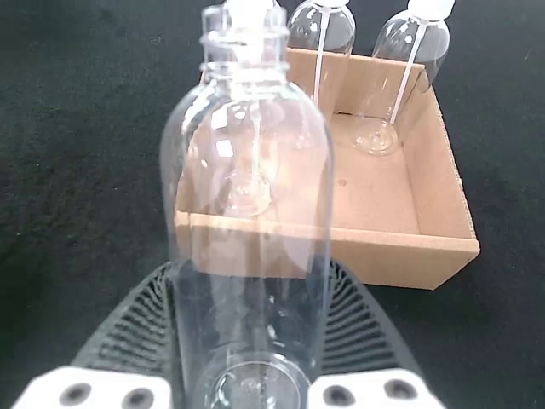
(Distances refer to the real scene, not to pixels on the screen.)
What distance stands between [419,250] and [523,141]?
0.162 m

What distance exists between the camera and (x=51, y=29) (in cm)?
29.7

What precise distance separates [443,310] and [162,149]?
19.1 cm

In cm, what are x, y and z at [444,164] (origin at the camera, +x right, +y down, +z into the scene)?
(9.6, -2.0, 21.0)

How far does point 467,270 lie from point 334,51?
147 mm

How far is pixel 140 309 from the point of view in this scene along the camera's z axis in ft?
0.327

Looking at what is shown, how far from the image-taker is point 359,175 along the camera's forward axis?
248mm

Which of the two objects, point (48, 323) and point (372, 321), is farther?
point (48, 323)

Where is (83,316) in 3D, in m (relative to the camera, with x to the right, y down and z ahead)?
(-0.094, 0.059, 0.198)

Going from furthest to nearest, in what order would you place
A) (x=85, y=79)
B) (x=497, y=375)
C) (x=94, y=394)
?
(x=85, y=79) → (x=497, y=375) → (x=94, y=394)

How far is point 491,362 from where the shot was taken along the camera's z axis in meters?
0.198

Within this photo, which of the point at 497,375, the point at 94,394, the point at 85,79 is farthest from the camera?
the point at 85,79

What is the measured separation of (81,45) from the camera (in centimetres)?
28.9

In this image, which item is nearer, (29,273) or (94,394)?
(94,394)

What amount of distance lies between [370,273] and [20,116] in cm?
24.0

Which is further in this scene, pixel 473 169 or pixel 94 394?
pixel 473 169

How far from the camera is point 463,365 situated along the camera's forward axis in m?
0.197

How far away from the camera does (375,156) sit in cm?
25.7

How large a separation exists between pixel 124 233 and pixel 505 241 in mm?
224

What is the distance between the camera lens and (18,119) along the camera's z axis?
9.93 inches

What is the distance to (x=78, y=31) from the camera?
0.297m

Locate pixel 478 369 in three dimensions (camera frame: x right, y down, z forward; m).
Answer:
(0.106, 0.085, 0.196)

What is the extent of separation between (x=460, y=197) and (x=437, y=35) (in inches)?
3.50
